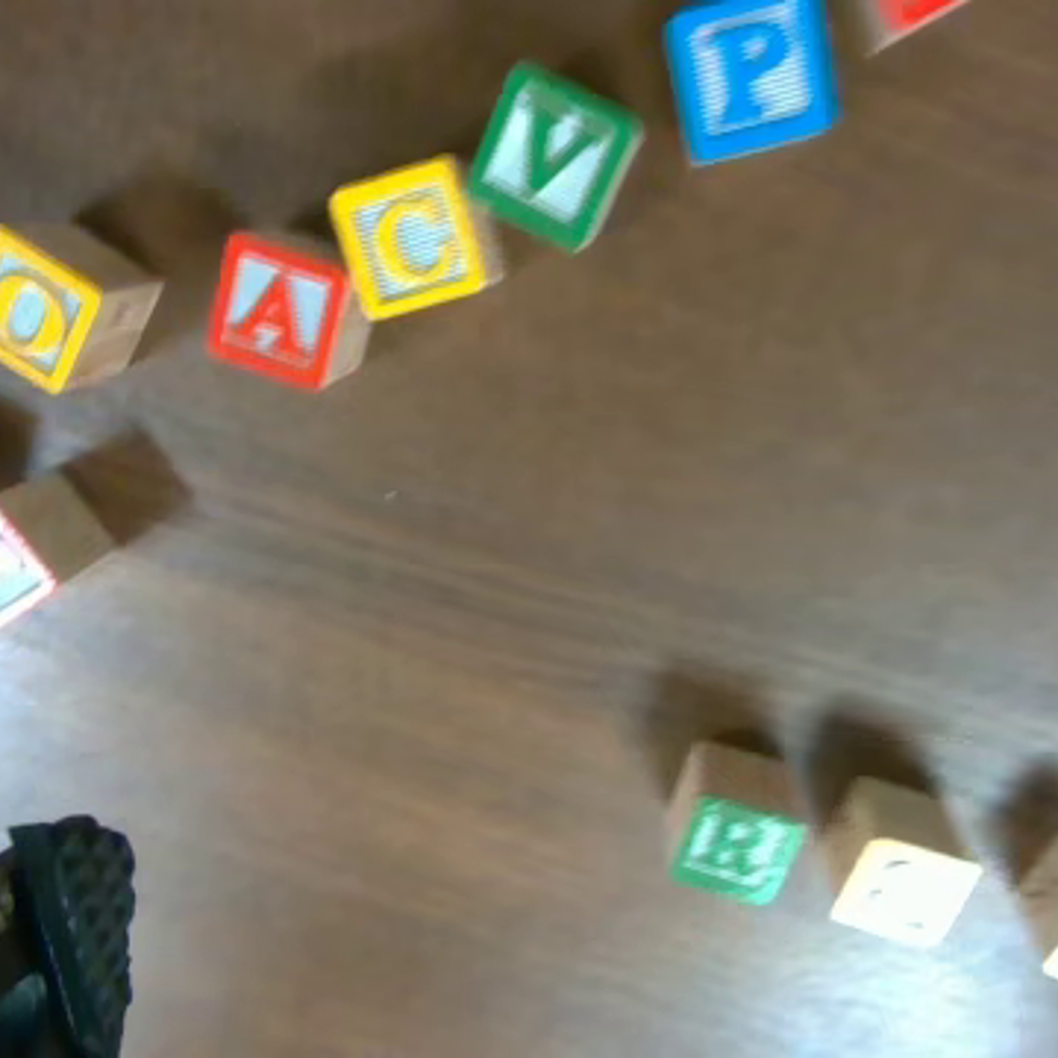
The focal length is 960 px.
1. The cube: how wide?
Close to 1.4 in.
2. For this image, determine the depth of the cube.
The camera is 8.9 in from the cube.
